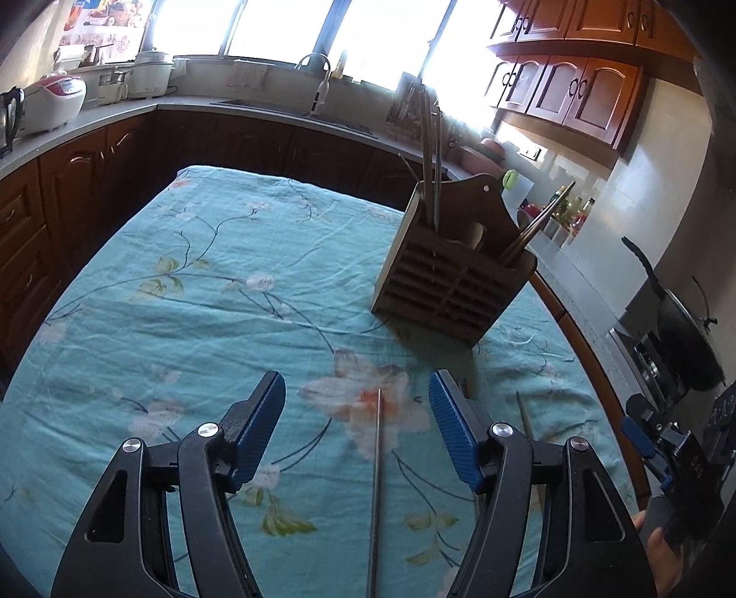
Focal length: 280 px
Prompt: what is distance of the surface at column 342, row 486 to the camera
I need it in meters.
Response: 0.170 m

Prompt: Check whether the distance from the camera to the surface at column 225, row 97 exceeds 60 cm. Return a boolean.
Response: true

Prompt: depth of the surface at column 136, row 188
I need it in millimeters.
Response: 979 mm

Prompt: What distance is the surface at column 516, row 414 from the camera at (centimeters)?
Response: 27.1 cm

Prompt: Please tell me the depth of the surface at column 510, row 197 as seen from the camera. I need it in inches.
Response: 44.8 in

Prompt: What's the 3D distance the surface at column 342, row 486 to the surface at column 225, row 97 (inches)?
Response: 73.0 in

